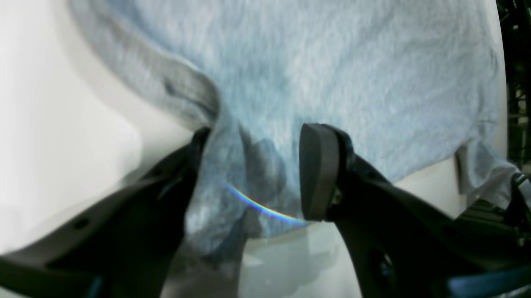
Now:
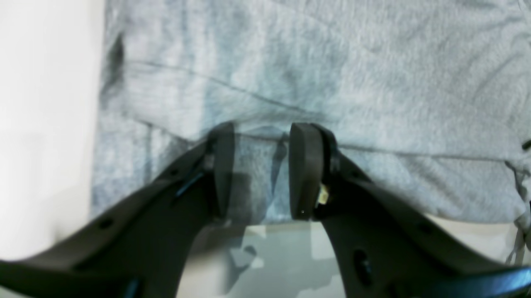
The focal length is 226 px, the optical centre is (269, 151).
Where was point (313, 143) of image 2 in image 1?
moved
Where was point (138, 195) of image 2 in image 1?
on the gripper
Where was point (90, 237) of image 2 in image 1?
on the gripper
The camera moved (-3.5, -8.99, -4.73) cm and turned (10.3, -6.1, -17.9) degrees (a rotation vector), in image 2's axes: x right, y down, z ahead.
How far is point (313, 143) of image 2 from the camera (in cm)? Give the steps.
Same point in image 1: it moved, so can't triangulate
Depth by eye ≈ 8.9 cm
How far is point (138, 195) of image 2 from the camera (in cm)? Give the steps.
Same point in image 1: it moves with the camera, so can't triangulate
Depth by eye ≈ 6.9 cm
